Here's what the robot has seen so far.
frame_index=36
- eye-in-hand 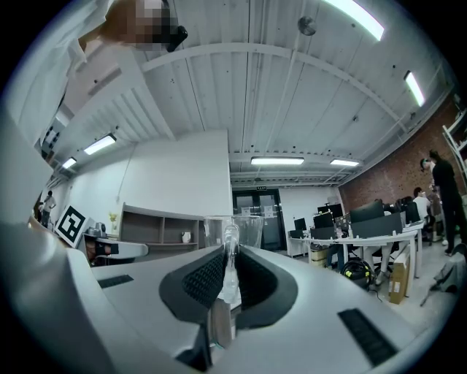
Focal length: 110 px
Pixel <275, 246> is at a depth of 357 cm.
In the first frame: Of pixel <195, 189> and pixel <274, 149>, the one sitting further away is pixel <274, 149>.
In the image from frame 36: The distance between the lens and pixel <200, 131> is 187 cm.
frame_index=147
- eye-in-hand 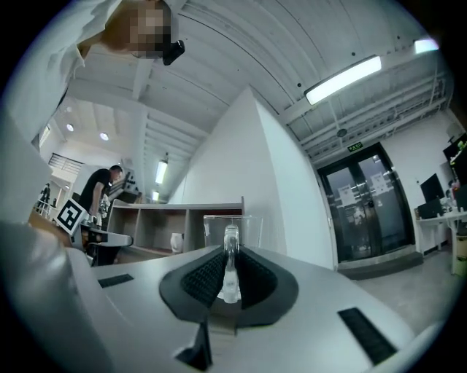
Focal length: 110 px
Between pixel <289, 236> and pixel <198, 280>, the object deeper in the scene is pixel <289, 236>.
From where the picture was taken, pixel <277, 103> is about 136 cm away.
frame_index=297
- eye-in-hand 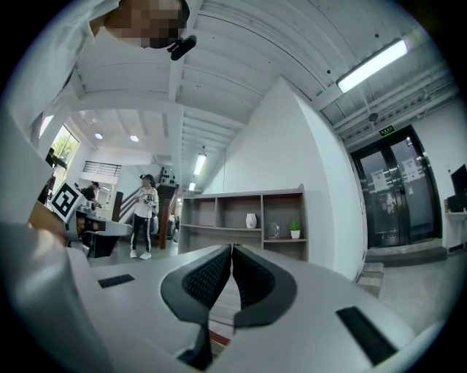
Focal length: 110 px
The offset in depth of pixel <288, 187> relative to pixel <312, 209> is 22 cm.
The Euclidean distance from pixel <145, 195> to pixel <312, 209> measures 245 cm.
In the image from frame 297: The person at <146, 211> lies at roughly 169 cm from the camera.
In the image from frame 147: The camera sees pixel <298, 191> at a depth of 72 cm.
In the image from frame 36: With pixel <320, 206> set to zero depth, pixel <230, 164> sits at -86 cm.
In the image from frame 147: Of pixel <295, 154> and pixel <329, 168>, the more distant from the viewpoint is pixel <329, 168>.
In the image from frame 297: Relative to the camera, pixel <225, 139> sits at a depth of 242 cm.
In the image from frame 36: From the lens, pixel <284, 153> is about 256 cm away.
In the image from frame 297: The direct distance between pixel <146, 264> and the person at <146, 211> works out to 224 cm.
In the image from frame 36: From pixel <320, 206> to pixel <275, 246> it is 246 cm.
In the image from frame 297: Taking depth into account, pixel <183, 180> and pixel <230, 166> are 326 cm apart.
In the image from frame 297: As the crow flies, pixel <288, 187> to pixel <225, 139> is 204 cm.
